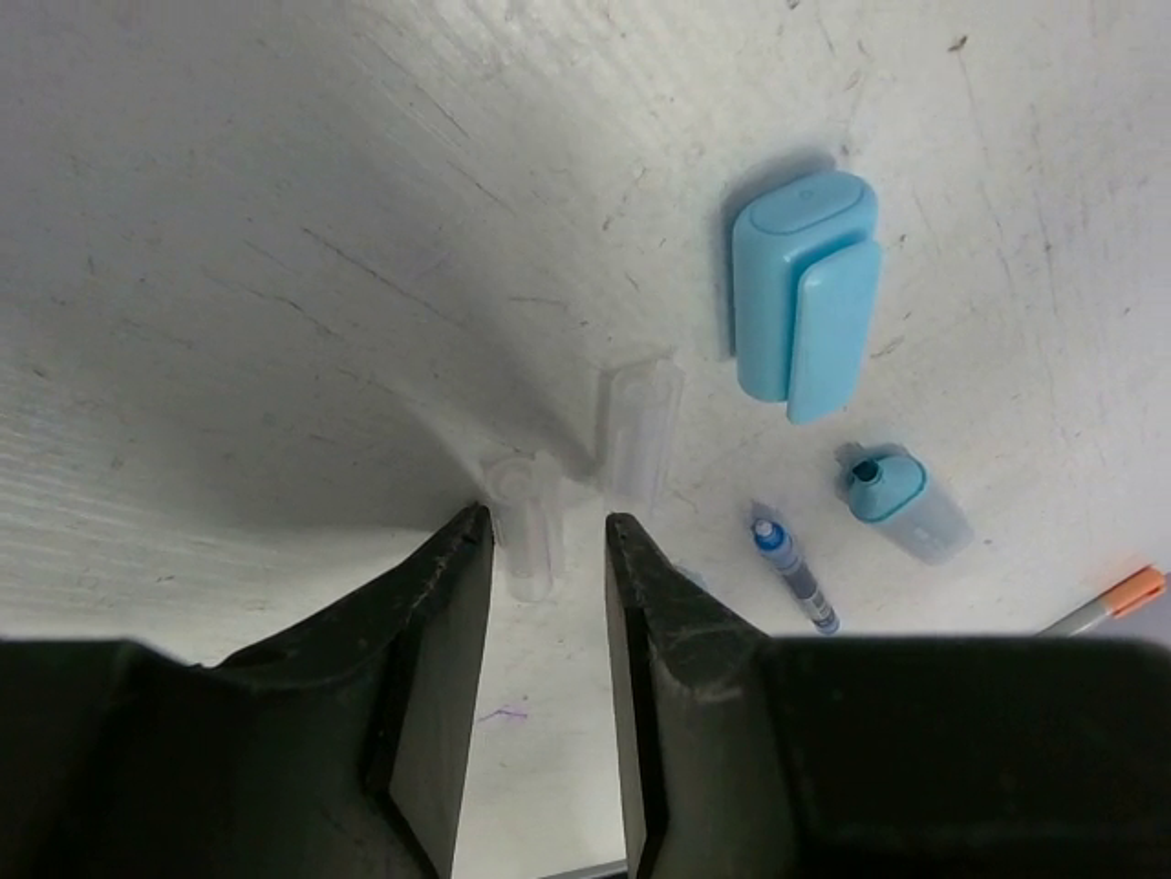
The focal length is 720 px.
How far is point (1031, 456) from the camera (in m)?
0.26
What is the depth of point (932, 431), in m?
0.21
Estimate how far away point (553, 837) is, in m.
0.40
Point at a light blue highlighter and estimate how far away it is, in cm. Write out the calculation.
Position in the image: (807, 257)
Edges: (734, 297), (875, 297)
Size in the image = 875 - 734 = 141 px
Real size ≈ 2.3 cm
Depth = focal length * real size / size in the image = 720 * 2.3 / 141 = 11.7 cm
